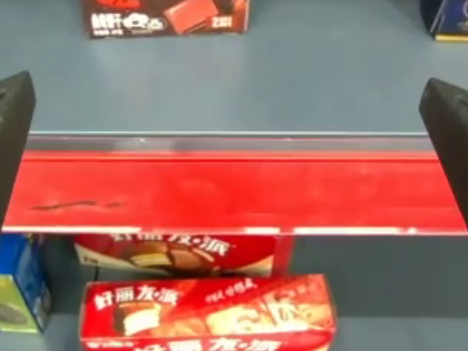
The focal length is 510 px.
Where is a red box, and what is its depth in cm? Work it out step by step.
Position in the image: (240, 323)
Edges: (81, 324), (335, 324)
Size in the image = 335 - 81 = 254 px
True size ~ 24.3 cm
Distance = focal length * true size / size in the image = 510 * 24.3 / 254 = 48.8 cm
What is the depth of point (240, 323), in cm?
48.0
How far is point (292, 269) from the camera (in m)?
0.620
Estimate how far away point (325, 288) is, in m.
0.502
